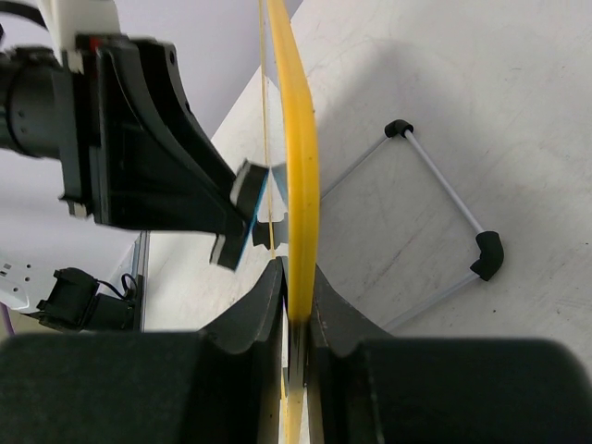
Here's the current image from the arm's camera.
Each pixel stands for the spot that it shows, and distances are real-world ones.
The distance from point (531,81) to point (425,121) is 7.0 centimetres.
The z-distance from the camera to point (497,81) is 22.6 centimetres.
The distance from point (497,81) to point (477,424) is 25.1 centimetres.
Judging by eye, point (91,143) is 19.4 centimetres from the camera.
